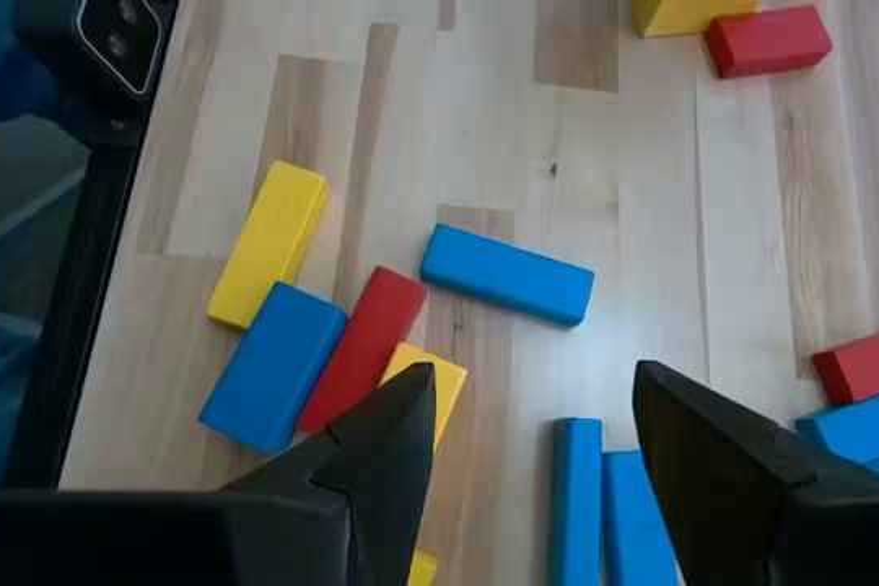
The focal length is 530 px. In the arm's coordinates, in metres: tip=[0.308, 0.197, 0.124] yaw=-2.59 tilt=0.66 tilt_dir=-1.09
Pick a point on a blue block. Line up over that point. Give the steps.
Blue block: at (472, 266)
Spot straight below the gripper: (491, 423)
Gap right in the picture ≈ -0.010 m
Gap up in the picture ≈ 0.066 m
Picture right, in the arm's axes = (cos(yaw), sin(yaw)) = (cos(-2.59), sin(-2.59)) = (-0.852, -0.524)
Picture up, in the arm's axes = (-sin(yaw), cos(yaw)) = (0.524, -0.852)
Move = gap right × picture right + gap up × picture up = -0.010 × (-0.852, -0.524) + 0.066 × (0.524, -0.852) = (0.043, -0.051) m
Goal = tip + move = (0.308, 0.197) + (0.043, -0.051) = (0.351, 0.146) m
Distance to move = √(0.043² + (-0.051)²) = 0.067 m
Already lined up (within 0.02 m)? 0.067 ≥ 0.02, so no
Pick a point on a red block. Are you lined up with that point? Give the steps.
Red block: at (389, 303)
Spot straight below the gripper: (491, 423)
Gap right in the picture ≈ -0.044 m
Gap up in the picture ≈ 0.048 m
Picture right, in the arm's axes = (cos(yaw), sin(yaw)) = (cos(-2.59), sin(-2.59)) = (-0.852, -0.524)
Picture up, in the arm's axes = (-sin(yaw), cos(yaw)) = (0.524, -0.852)
Move = gap right × picture right + gap up × picture up = -0.044 × (-0.852, -0.524) + 0.048 × (0.524, -0.852) = (0.063, -0.018) m
Goal = tip + move = (0.308, 0.197) + (0.063, -0.018) = (0.371, 0.179) m
Distance to move = √(0.063² + (-0.018)²) = 0.066 m
Lined up (within 0.02 m)? 0.066 ≥ 0.02, so no
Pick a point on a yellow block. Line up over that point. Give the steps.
Yellow block: at (277, 230)
Spot straight below the gripper: (491, 423)
Gap right in the picture ≈ -0.094 m
Gap up in the picture ≈ 0.079 m
Picture right, in the arm's axes = (cos(yaw), sin(yaw)) = (cos(-2.59), sin(-2.59)) = (-0.852, -0.524)
Picture up, in the arm's axes = (-sin(yaw), cos(yaw)) = (0.524, -0.852)
Move = gap right × picture right + gap up × picture up = -0.094 × (-0.852, -0.524) + 0.079 × (0.524, -0.852) = (0.121, -0.018) m
Goal = tip + move = (0.308, 0.197) + (0.121, -0.018) = (0.429, 0.179) m
Distance to move = √(0.121² + (-0.018)²) = 0.122 m
Already lined up (within 0.02 m)? 0.122 ≥ 0.02, so no
